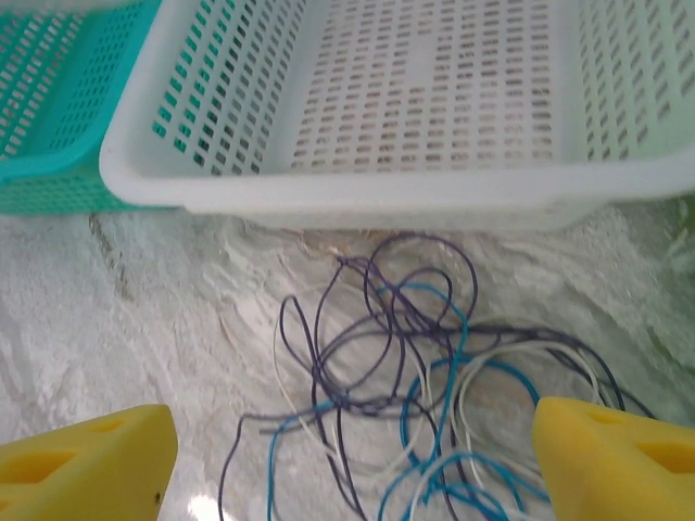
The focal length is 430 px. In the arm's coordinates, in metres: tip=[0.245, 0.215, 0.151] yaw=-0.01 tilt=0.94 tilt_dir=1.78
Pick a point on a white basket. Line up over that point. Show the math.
White basket: pixel (379, 186)
Spot straight below the gripper: (431, 447)
Error right in the picture ≈ 0.003 m
Error up in the picture ≈ 0.081 m
Picture right, in the arm's axes = (cos(yaw), sin(yaw)) = (cos(-0.01), sin(-0.01)) = (1.000, -0.010)
Picture up, in the arm's axes = (-sin(yaw), cos(yaw)) = (0.010, 1.000)
Move = error right · picture right + error up · picture up = 0.003 · (1.000, -0.010) + 0.081 · (0.010, 1.000) = (0.004, 0.081) m
Goal = tip + move = (0.245, 0.215) + (0.004, 0.081) = (0.249, 0.296) m
Length of the move = √(0.004² + 0.081²) = 0.081 m
Lined up to begin with (within 0.02 m)? 0.081 ≥ 0.02, so no
